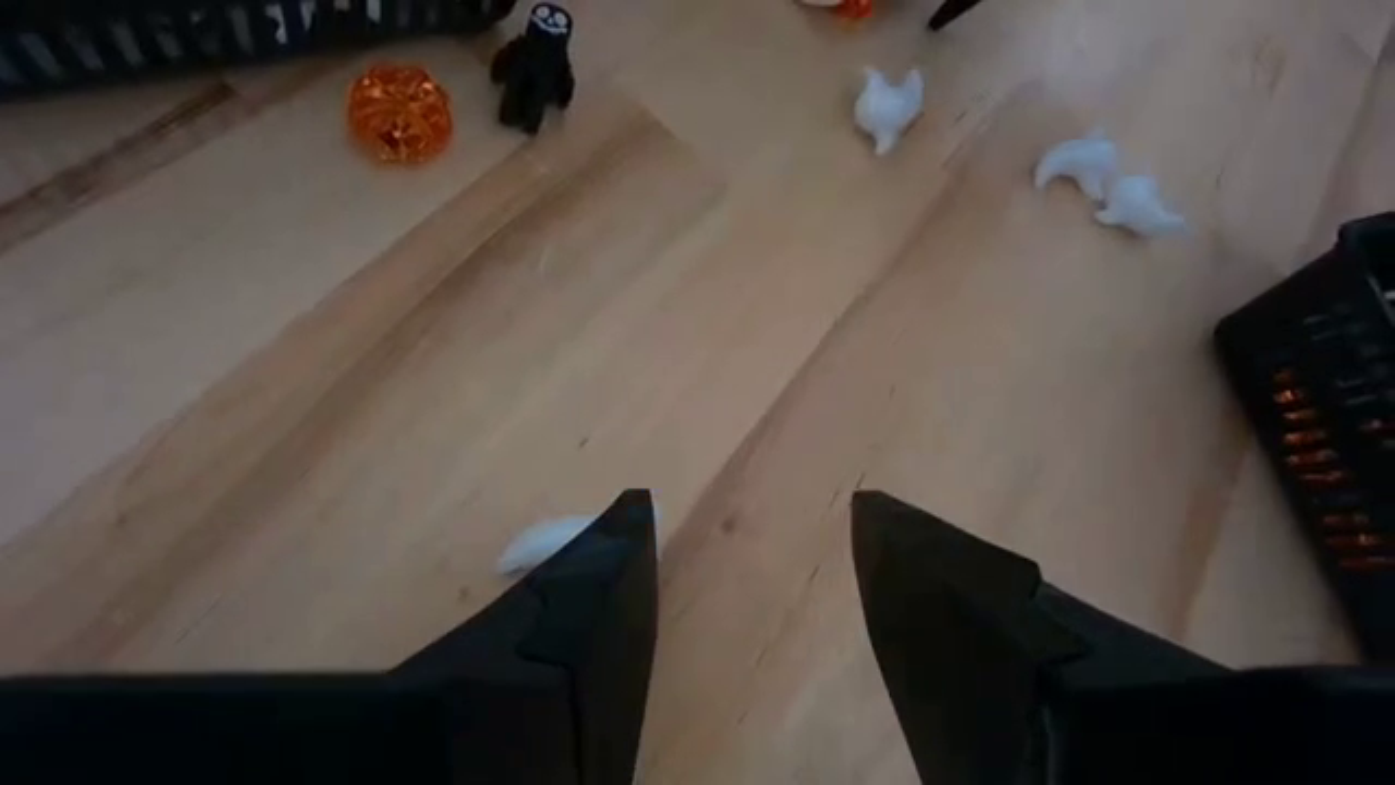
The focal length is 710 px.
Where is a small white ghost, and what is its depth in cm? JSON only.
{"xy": [888, 101], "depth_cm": 21.9}
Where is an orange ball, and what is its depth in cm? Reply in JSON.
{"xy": [399, 101], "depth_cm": 16.4}
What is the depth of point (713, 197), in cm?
19.8
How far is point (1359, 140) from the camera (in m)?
0.33
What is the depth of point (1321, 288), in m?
0.21
